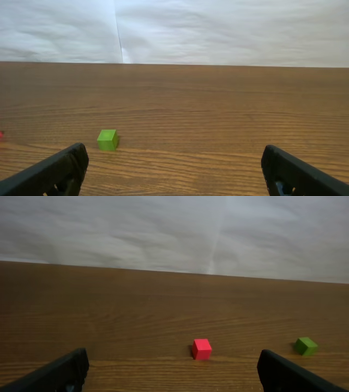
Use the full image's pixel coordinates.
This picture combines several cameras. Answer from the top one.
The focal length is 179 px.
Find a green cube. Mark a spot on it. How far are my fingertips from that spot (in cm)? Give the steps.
Where the fingertips would meet: at (174, 154), depth ≈ 9.9 cm
Green cube: at (108, 139), depth ≈ 30.7 cm
Ahead = object depth − fingertip depth = 30.7 − 9.9 = 20.8 cm
Right of the fingertips ≈ -11.3 cm
Down from the fingertips ≈ 3.8 cm
Distance = √(ahead² + right² + down²) = √(20.8² + (-11.3)² + 3.8²) = 24.0 cm
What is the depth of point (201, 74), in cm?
56.7
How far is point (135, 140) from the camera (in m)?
0.338
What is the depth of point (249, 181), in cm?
26.6
